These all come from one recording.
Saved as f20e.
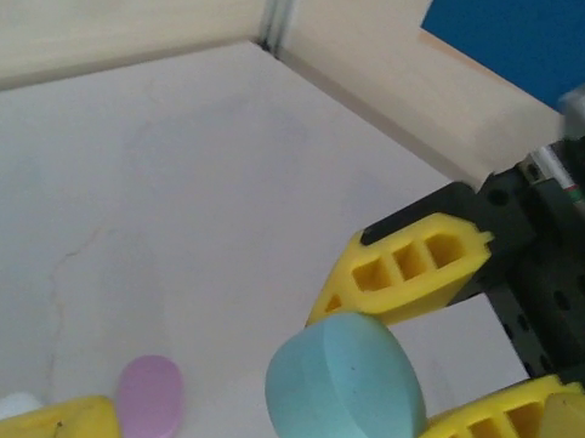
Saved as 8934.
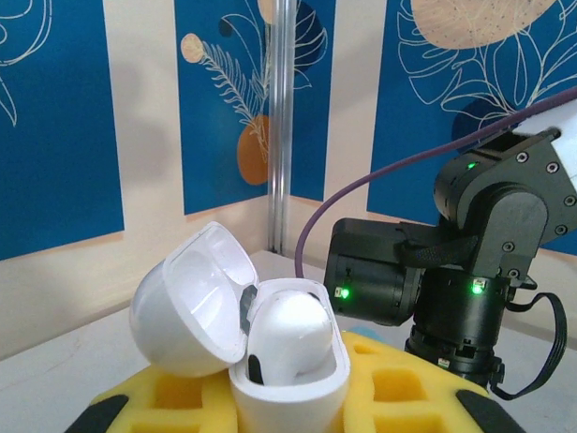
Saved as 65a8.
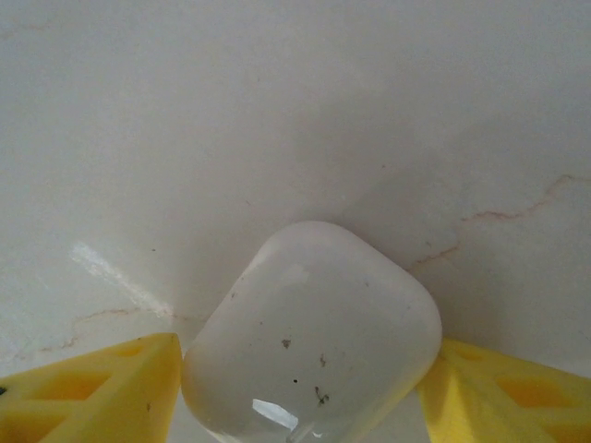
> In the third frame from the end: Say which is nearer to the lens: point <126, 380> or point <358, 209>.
Point <126, 380>.
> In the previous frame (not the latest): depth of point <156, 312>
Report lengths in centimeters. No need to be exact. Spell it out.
Five centimetres.
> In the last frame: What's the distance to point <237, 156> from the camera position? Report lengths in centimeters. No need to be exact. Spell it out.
Nine centimetres.
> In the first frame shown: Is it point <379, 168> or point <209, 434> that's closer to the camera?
Point <209, 434>.
